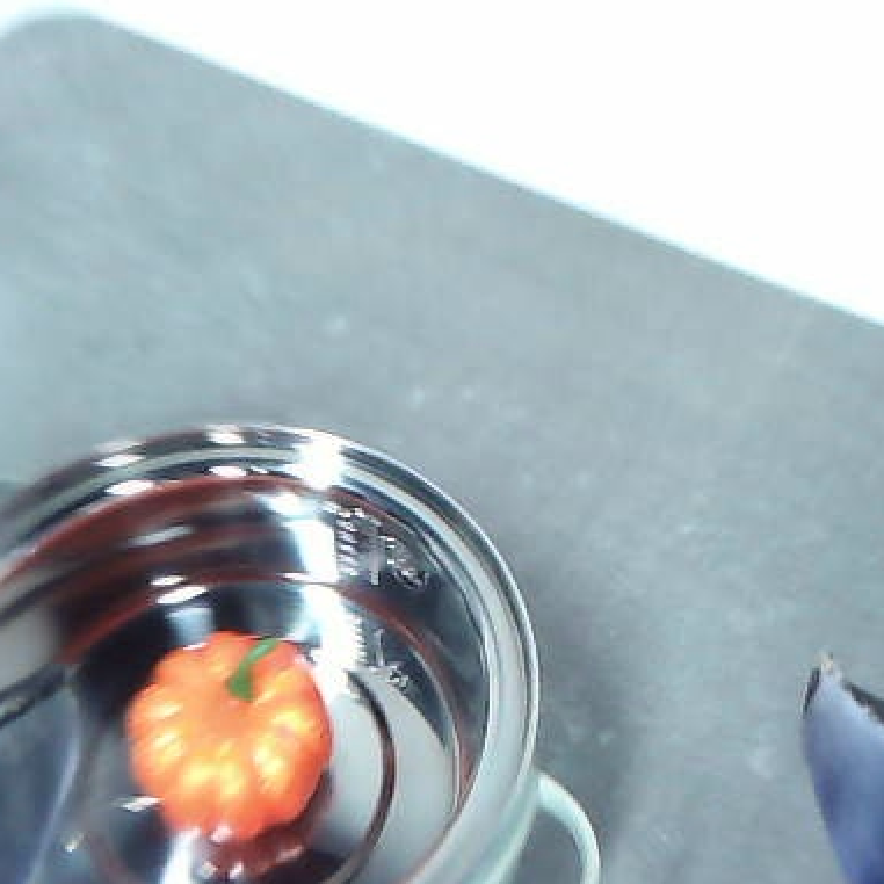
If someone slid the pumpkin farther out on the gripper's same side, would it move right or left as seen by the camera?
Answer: left
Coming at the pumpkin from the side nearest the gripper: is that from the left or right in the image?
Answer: right
